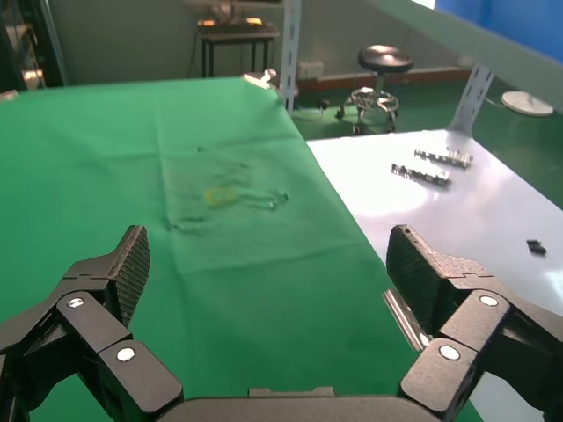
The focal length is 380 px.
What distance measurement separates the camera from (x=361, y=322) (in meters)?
0.42

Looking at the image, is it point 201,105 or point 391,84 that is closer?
point 201,105

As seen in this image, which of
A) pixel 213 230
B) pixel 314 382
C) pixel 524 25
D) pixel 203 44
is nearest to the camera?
pixel 524 25

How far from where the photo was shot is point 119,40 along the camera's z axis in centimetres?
221.1

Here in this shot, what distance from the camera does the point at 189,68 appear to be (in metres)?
2.45

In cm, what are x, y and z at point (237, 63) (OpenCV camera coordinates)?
(-28.5, -94.7, 245.8)

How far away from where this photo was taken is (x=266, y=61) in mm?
2427

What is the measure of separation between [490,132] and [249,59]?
1593 mm

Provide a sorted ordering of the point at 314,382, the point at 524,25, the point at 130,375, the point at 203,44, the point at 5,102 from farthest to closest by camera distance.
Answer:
1. the point at 203,44
2. the point at 5,102
3. the point at 314,382
4. the point at 524,25
5. the point at 130,375

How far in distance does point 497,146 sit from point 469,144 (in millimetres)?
1707

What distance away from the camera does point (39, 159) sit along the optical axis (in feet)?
1.91

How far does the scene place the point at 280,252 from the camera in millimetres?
484

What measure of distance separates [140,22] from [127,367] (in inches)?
99.40

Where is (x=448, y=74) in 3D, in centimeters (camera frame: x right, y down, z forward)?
(129.7, -107.3, 313.2)

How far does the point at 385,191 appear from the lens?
749mm

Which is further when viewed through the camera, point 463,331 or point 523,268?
point 523,268

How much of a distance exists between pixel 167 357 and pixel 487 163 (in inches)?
31.22

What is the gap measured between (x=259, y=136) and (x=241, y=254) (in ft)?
0.95

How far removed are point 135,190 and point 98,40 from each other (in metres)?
2.08

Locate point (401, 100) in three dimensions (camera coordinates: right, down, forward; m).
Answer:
(0.867, -0.806, 2.891)

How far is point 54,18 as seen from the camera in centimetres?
202.3

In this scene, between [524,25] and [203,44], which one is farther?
[203,44]

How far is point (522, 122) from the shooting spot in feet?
8.80
